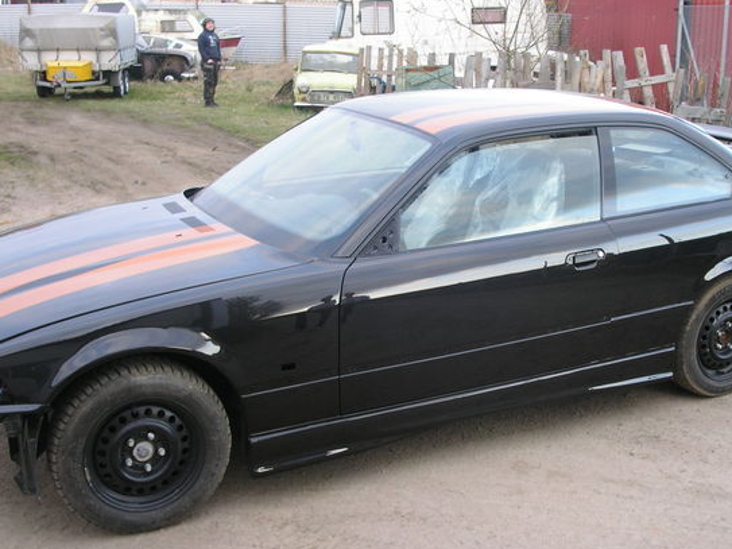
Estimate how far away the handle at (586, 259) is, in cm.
385.3
